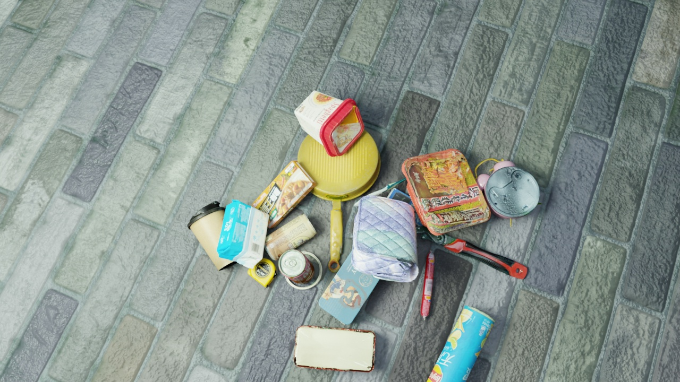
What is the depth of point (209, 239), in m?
1.058
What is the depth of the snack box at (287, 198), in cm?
111.9
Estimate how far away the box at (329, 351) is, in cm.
102.4
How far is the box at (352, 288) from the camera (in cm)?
106.0
